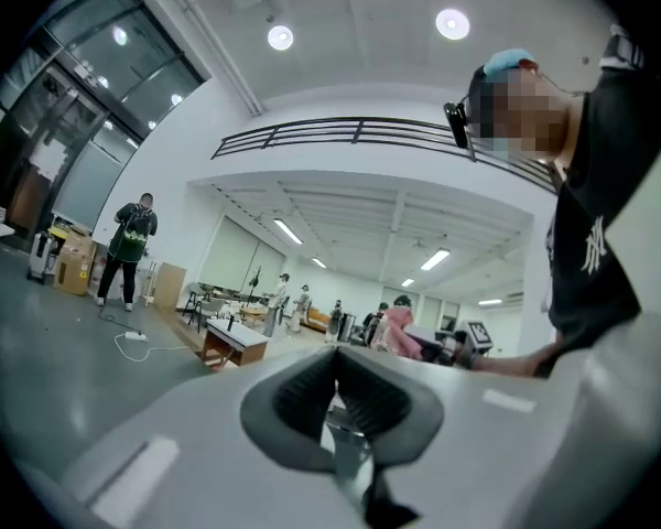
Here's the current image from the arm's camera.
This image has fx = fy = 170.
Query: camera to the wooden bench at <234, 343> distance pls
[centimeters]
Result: 147.1 centimeters.
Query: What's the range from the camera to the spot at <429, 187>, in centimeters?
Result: 143.6 centimeters.
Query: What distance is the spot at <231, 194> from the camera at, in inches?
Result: 133.3 inches.
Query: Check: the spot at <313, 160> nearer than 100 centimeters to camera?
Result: No.
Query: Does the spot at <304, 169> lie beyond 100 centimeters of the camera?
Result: Yes.
